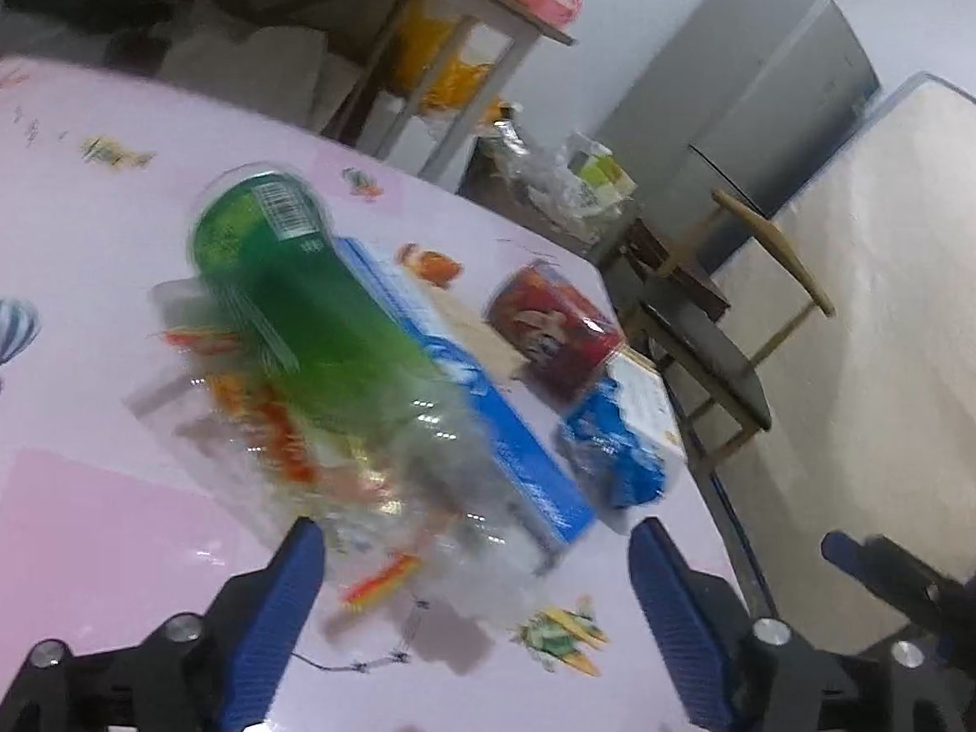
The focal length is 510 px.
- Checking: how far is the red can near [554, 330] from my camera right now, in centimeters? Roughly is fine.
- 36 centimeters.
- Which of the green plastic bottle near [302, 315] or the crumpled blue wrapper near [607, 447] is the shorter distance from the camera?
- The green plastic bottle.
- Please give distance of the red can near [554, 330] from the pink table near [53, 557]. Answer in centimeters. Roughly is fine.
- approx 32 centimeters
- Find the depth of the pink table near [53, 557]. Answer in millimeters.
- Maybe 129 millimeters.
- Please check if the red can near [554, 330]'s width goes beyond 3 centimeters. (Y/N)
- Y
